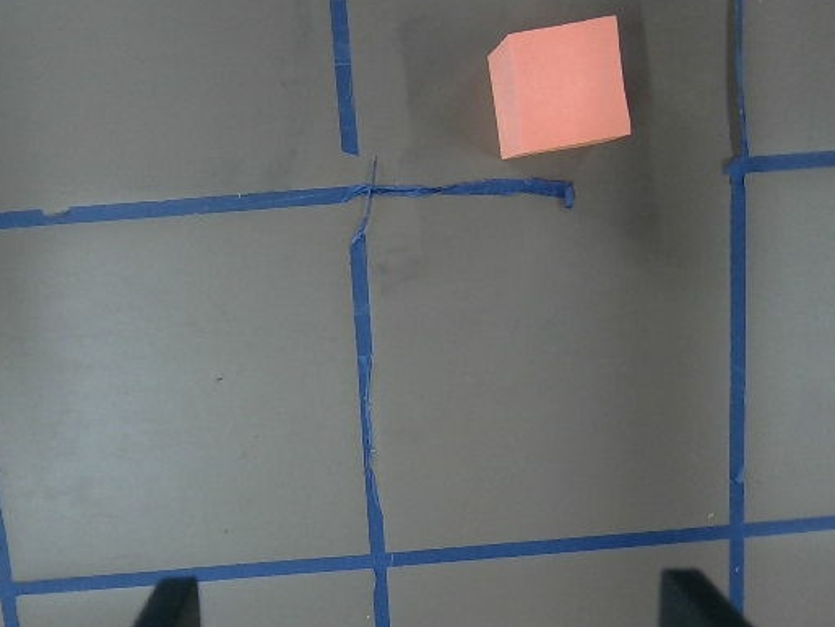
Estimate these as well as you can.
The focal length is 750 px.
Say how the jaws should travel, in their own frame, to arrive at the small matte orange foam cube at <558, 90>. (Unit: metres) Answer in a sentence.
It's 0.085 m right, 0.153 m up and 0.255 m forward.

